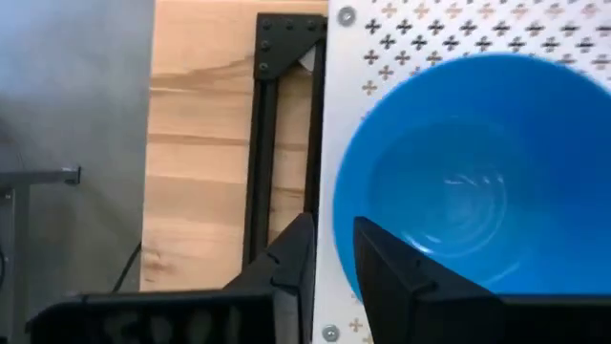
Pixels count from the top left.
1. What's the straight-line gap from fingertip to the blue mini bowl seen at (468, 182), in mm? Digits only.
89
